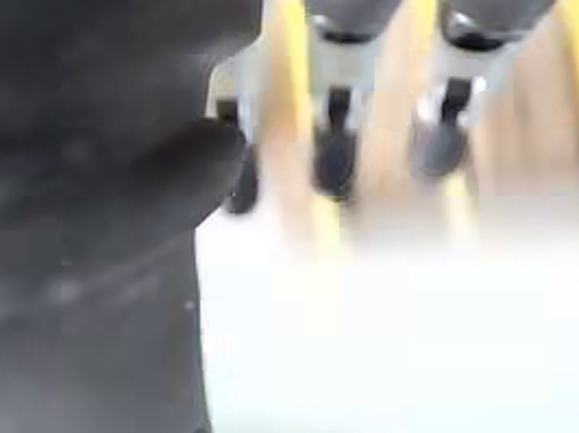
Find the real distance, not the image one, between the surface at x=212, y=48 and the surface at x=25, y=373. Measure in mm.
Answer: 40 millimeters.
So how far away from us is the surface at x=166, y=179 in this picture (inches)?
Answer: 2.7 inches.
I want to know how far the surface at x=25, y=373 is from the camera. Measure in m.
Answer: 0.069 meters.
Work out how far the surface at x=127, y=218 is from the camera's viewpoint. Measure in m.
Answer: 0.065 meters.
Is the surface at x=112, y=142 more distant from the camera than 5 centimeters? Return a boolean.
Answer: True
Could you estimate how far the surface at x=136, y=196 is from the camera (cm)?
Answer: 6.5 centimeters.
